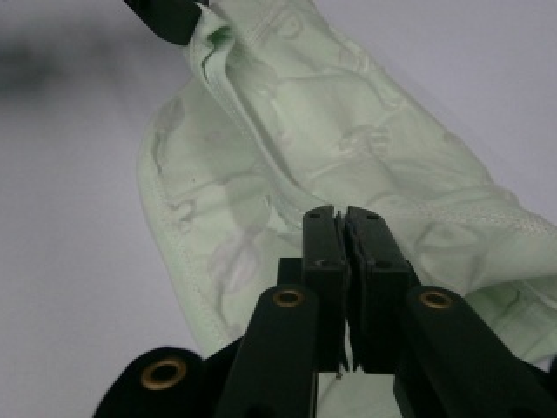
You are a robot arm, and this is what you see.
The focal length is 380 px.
Need to know if pixel 502,51 is further from the camera than pixel 65,89. Answer yes or no.
No
Seen from the camera, which is farther off, the garment at pixel 352,131 or pixel 556,316?
garment at pixel 352,131
Estimate the distance from the camera to pixel 282,74. In cm, please. A rough figure will do. Leave out the unit.
17
How much more remote from the camera is pixel 491,70 than pixel 199,256? In cm, please. A rough figure will do. Leave out the unit.
3
I need the actual distance from pixel 556,316 to the garment at pixel 352,131, not the on-screen one. In cm, please. A rough figure will do. Leave out the unit.
9
